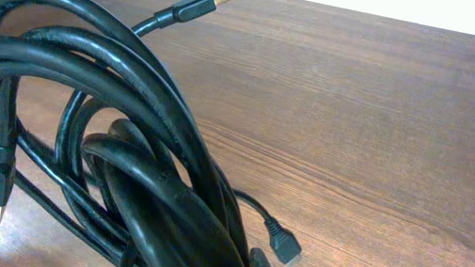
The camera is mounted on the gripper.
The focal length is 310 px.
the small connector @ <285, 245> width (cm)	3.0
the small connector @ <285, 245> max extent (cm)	5.7
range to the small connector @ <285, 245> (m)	0.382
